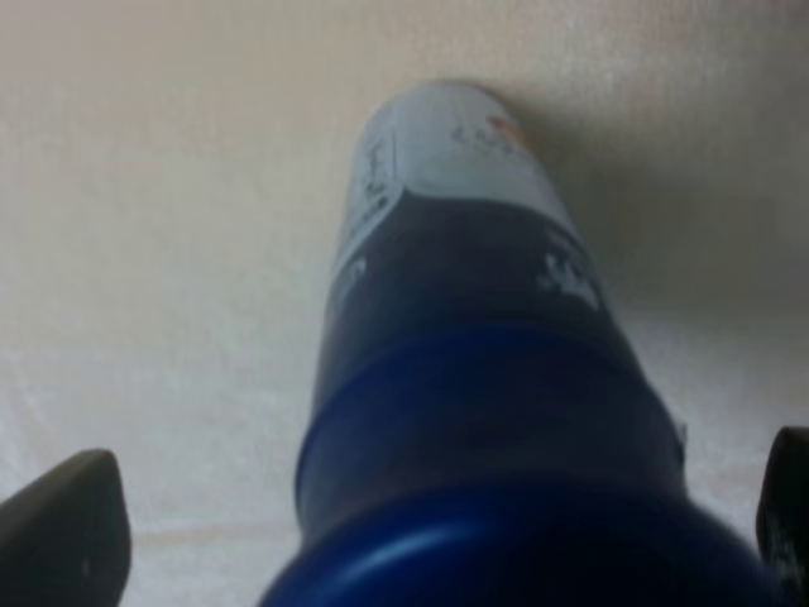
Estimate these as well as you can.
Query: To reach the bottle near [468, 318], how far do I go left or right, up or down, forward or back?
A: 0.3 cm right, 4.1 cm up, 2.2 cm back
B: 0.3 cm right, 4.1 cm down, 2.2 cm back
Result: A
